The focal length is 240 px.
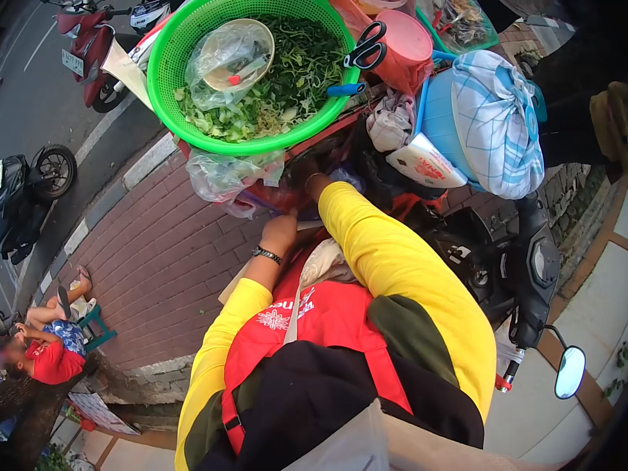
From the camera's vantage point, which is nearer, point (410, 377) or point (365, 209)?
point (410, 377)

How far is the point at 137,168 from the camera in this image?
1213 millimetres

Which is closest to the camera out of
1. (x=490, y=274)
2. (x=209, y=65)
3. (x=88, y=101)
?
(x=209, y=65)

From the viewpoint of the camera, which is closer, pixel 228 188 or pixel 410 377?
pixel 410 377

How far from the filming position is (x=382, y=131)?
0.43m

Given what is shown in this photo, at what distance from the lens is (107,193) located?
1.24 meters

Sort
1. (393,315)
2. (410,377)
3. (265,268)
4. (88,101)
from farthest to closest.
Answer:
(88,101) → (265,268) → (393,315) → (410,377)

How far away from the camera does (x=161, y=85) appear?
0.31 meters

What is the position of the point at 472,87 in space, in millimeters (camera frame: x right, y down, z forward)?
(246, -218, 251)

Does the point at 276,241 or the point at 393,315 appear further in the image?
the point at 276,241

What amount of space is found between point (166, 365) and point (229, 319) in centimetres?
201.3

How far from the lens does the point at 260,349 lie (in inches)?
9.65

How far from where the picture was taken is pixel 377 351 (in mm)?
195

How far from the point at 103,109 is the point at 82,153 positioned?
0.61m

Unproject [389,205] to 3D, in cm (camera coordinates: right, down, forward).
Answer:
(27.2, -10.5, 83.5)

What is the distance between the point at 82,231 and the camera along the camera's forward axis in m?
1.29

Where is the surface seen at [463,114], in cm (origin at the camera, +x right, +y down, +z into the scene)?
(23.7, -18.4, 28.6)

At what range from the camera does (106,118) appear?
3.817 ft

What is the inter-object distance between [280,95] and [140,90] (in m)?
0.27

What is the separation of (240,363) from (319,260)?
0.22m

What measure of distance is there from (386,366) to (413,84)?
18.35 inches

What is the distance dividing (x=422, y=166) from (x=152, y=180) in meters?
1.50

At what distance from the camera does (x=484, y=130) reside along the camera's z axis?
0.870 ft
